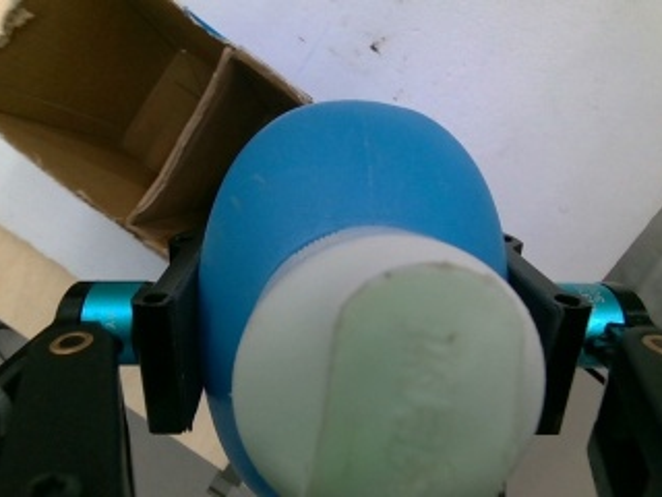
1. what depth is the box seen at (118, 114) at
0.339m
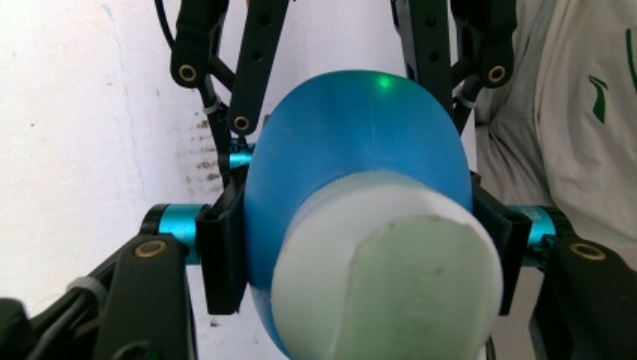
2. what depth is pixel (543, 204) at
0.407m
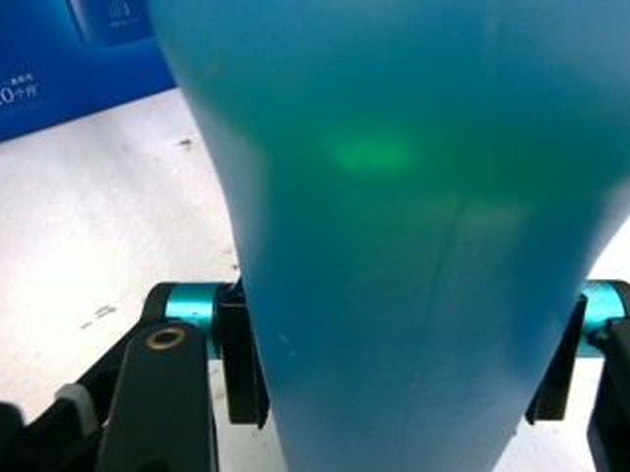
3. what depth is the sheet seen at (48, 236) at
0.244m
